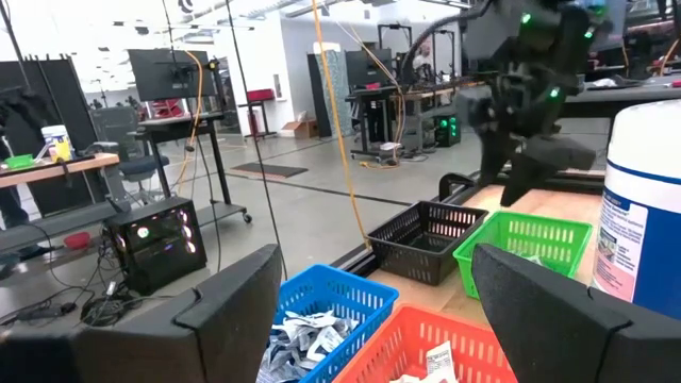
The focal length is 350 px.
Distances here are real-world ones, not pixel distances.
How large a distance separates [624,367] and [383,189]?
2919 millimetres

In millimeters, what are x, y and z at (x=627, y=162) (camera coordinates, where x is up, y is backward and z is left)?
(19, -199, -166)

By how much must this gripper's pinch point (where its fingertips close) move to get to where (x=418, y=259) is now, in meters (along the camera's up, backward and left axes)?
(-0.056, -0.294, -0.078)

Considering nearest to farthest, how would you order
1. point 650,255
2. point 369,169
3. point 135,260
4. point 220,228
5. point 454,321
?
point 650,255
point 454,321
point 135,260
point 220,228
point 369,169

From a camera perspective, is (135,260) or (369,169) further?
(369,169)

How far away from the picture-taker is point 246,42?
201.01 inches

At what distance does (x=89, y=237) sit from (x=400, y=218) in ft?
8.131

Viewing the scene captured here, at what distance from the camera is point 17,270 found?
2113mm

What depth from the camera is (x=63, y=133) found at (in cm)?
183.4

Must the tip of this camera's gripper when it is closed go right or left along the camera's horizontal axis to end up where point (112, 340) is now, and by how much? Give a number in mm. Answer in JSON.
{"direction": "left", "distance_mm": 38}

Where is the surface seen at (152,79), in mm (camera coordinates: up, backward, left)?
(661, -1947, 1087)

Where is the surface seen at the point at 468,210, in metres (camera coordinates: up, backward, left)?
(-0.021, -0.494, -0.180)

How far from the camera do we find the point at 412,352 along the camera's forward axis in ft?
0.956

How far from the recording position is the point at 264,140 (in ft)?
17.737

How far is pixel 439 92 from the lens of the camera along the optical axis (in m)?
3.734

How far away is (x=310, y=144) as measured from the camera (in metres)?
4.994

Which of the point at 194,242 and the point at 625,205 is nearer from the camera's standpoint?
the point at 625,205

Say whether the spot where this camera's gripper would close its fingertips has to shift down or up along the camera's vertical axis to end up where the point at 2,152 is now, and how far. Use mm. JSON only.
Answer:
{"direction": "up", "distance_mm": 242}

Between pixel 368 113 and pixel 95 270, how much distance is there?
3.033 m

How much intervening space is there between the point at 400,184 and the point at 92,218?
2.218 meters

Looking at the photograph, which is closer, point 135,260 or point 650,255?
point 650,255

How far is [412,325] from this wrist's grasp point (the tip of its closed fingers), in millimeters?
206

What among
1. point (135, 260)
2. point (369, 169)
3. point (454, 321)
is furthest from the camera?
point (369, 169)

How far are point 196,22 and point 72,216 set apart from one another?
3.437m

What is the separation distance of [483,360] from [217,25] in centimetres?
519.3

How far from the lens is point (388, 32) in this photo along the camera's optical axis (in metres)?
4.139

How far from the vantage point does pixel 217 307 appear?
0.217 ft
